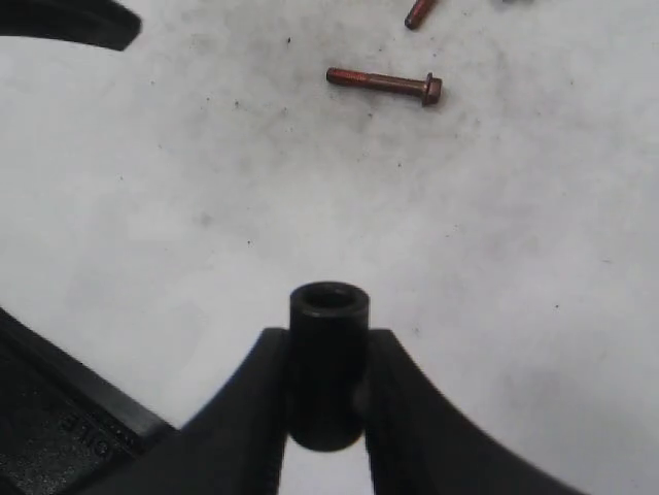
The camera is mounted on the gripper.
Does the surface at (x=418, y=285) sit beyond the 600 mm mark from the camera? Nope
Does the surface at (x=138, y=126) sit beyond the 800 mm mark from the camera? Nope
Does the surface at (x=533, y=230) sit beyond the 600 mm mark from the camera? Nope
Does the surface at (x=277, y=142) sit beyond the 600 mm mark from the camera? Nope
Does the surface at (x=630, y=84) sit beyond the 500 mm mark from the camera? Nope
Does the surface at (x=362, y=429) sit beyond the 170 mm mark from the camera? Nope
